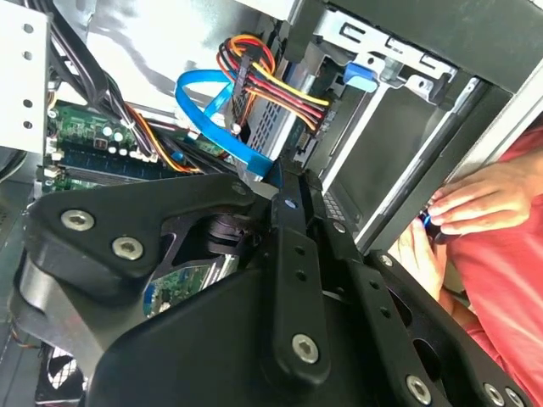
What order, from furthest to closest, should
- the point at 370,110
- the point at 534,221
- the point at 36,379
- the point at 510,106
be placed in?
the point at 534,221 > the point at 510,106 > the point at 36,379 > the point at 370,110

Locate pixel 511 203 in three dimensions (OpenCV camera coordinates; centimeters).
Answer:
(30.5, 0.1, 42.1)

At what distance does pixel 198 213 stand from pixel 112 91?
176 millimetres

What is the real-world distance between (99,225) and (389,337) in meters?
0.068

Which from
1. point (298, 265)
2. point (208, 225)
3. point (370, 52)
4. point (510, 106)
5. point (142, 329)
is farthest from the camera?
point (510, 106)

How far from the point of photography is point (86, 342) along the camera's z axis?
6.3 cm

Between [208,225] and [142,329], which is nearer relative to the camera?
[142,329]

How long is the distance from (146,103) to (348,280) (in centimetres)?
28.0

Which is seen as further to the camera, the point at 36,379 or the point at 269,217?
the point at 36,379

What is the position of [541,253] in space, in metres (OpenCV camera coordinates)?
(0.468, 0.089, 0.572)

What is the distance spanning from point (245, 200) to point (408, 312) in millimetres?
62

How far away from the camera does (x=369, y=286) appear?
9.0cm

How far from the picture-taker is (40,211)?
0.218 ft

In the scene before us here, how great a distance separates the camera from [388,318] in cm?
8.2

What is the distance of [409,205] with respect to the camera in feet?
0.714

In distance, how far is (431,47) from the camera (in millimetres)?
153

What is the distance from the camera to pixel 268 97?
175mm

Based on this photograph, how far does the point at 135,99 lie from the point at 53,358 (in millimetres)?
274

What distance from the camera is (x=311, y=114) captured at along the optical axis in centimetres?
17.9

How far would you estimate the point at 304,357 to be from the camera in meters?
0.061

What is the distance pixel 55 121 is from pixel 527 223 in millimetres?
727

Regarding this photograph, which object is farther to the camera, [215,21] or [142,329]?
[215,21]

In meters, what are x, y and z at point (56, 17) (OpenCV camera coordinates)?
(-0.097, -0.084, 0.151)
